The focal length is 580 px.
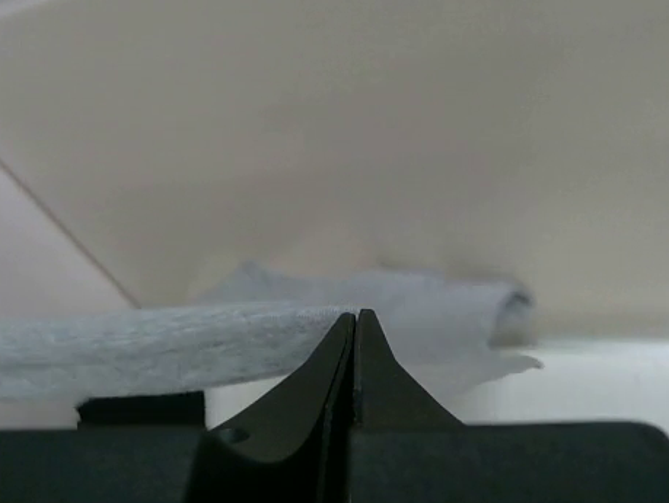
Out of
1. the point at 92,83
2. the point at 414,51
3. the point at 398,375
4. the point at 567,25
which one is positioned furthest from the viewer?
the point at 92,83

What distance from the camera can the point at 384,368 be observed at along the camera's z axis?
4.11 inches

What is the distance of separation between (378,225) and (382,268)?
84 mm

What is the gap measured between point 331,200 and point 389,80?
184 mm

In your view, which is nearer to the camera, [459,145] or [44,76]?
[459,145]

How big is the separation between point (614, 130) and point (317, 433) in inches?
19.11

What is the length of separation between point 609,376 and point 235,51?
21.37 inches

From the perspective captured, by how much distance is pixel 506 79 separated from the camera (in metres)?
0.475

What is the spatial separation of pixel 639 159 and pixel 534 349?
0.995 ft

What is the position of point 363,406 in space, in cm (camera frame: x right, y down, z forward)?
(0.4, 2.3, 8.7)

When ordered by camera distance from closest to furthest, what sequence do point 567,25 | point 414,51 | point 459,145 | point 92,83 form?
point 567,25 < point 414,51 < point 459,145 < point 92,83

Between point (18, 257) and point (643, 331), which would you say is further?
point (18, 257)

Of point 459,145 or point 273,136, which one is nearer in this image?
point 459,145

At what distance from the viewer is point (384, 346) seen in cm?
11.9

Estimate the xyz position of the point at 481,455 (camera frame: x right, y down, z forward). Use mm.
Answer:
(8, 12, 32)

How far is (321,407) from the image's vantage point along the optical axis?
0.288ft

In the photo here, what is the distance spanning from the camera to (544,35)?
435mm

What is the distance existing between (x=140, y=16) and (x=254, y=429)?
56.8 cm

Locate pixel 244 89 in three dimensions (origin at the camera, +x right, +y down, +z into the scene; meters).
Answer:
(-0.090, -0.162, 0.582)

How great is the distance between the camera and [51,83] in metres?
0.675

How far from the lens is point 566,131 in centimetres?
49.4

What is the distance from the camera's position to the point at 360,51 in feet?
1.648

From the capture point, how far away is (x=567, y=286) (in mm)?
650
